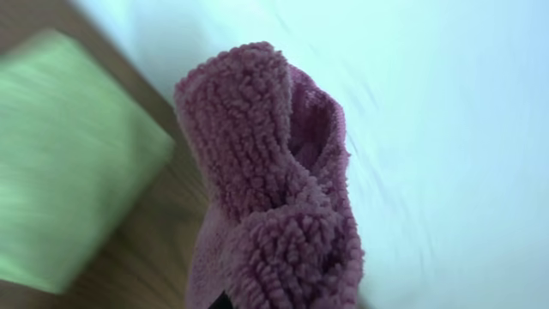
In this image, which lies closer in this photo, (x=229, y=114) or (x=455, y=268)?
(x=229, y=114)

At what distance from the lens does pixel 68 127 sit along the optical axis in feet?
0.670

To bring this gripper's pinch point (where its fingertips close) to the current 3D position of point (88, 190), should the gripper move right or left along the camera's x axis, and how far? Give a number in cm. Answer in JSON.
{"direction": "left", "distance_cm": 14.0}

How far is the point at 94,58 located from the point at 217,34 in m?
0.116

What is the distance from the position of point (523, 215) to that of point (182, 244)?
366 mm

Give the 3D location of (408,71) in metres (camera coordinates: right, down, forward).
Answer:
(0.113, -0.071, 0.237)

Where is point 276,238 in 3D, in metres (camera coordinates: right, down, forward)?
(0.000, 0.020, 0.068)

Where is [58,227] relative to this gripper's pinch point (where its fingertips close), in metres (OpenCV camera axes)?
(-0.149, 0.017, 0.095)

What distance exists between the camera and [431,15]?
0.675 feet

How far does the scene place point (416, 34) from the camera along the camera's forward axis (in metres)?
0.217

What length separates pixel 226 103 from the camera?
76mm

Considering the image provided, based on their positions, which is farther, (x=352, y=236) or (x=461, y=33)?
(x=461, y=33)

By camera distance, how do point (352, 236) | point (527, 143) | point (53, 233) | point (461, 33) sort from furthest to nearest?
point (527, 143)
point (461, 33)
point (53, 233)
point (352, 236)

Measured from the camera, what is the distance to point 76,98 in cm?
21.1

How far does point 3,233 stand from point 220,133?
0.621 ft

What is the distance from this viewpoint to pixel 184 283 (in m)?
0.282

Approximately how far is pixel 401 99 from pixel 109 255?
0.291m

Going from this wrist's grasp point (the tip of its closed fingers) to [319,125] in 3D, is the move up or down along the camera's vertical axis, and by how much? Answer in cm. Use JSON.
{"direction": "up", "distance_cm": 4.5}

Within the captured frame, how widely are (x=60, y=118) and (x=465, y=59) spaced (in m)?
0.313

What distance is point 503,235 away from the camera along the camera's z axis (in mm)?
324

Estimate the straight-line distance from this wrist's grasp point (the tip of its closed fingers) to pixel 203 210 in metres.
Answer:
0.237

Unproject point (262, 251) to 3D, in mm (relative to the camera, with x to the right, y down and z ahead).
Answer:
(-4, 23, 67)

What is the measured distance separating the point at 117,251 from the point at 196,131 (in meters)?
0.221

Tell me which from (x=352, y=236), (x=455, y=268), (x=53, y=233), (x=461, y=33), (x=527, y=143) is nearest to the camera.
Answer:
(x=352, y=236)

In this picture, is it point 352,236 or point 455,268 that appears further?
point 455,268

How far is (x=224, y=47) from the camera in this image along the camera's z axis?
10.52 inches

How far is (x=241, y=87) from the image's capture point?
0.077m
